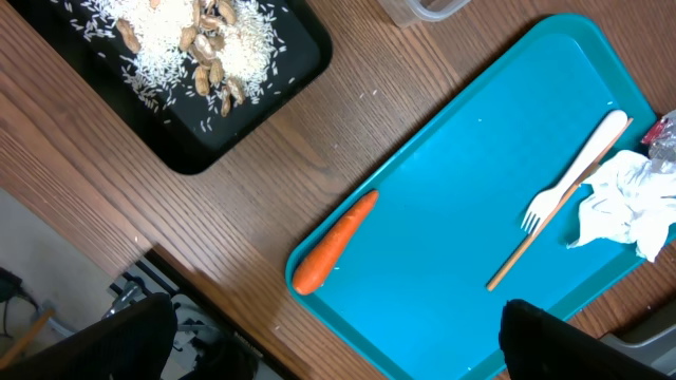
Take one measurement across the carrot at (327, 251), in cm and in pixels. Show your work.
True span ~ 13.4 cm
Edge pixels: (298, 291), (374, 190)
Span in pixels = sqrt((374 - 298)**2 + (291 - 190)**2) = 126 px
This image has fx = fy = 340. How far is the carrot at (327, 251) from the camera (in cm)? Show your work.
Distance from the camera = focal length * true span / span in pixels = 340 * 13.4 / 126 = 36.2 cm
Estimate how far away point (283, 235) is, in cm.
37.5
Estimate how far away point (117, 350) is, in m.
0.07
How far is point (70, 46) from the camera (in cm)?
30.9
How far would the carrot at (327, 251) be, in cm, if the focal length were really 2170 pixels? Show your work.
Distance from the camera = focal length * true span / span in pixels = 2170 * 13.4 / 126 = 230.8 cm
